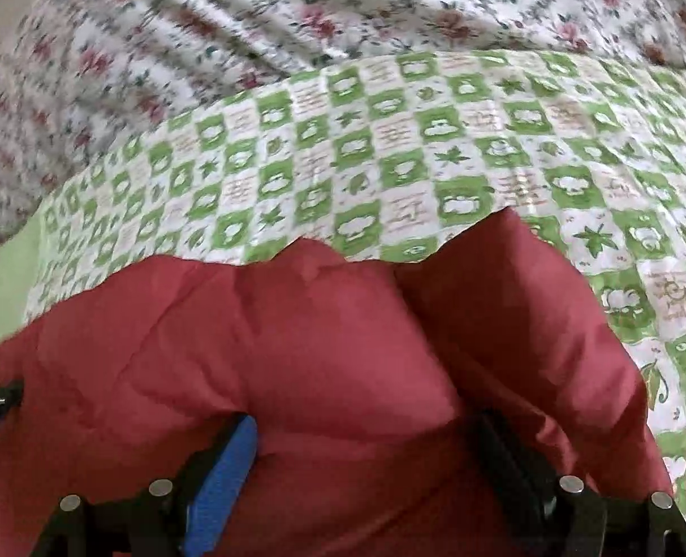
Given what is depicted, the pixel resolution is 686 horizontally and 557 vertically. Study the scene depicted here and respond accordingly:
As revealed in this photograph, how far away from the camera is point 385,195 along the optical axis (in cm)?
25.9

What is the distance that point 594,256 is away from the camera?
0.544 feet

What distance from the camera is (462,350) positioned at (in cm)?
11.4

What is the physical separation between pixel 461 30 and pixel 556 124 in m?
0.158

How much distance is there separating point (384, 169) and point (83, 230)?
44.5 centimetres

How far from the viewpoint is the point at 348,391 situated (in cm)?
10.8

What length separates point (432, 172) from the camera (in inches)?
9.94

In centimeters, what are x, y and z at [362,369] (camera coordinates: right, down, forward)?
(0.6, 3.0, 11.1)

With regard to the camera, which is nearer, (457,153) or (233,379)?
(233,379)

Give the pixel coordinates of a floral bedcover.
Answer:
(301, 9)

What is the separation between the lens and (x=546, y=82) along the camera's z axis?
0.857 ft

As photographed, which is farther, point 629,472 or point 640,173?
point 640,173

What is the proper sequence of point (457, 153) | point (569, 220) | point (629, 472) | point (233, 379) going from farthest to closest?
point (457, 153) > point (569, 220) > point (233, 379) > point (629, 472)

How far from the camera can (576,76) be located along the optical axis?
0.852ft

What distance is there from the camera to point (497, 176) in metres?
0.228

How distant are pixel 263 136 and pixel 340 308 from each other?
0.296 meters

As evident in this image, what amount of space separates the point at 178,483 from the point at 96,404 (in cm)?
8.1

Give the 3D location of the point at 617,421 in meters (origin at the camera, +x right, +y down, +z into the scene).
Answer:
(0.088, 0.043, 0.079)
